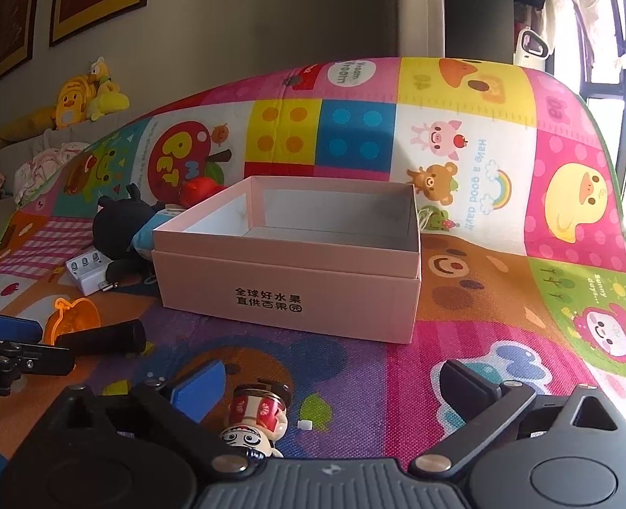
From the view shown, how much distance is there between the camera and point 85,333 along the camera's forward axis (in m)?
0.207

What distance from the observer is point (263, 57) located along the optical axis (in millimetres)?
1180

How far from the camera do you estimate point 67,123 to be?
1226 mm

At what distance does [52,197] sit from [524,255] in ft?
2.705

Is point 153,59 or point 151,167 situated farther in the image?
point 153,59

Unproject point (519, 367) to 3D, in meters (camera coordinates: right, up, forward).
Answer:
(0.139, -0.075, 0.193)

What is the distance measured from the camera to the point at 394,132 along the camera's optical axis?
42.9cm

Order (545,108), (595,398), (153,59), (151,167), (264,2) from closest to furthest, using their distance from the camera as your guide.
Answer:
(595,398) < (545,108) < (151,167) < (264,2) < (153,59)

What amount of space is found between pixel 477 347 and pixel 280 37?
1.316 m

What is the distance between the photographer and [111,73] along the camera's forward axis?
1243mm

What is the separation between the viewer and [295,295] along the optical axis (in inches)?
9.13

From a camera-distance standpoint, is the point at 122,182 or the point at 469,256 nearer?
the point at 469,256

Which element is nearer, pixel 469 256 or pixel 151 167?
pixel 469 256

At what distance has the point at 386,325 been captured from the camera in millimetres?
224

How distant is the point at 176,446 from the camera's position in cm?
6.1

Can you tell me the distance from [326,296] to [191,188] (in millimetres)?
303

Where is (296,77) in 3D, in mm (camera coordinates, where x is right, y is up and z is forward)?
(-28, 272, 479)

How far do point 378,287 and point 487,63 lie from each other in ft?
1.519

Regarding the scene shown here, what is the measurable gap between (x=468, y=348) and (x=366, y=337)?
74 mm

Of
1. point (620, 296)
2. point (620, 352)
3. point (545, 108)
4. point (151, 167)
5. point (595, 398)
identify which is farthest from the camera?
point (151, 167)

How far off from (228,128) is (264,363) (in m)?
0.374

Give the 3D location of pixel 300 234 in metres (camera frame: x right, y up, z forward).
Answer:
(-0.015, 0.024, 0.411)

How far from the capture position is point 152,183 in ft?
1.638
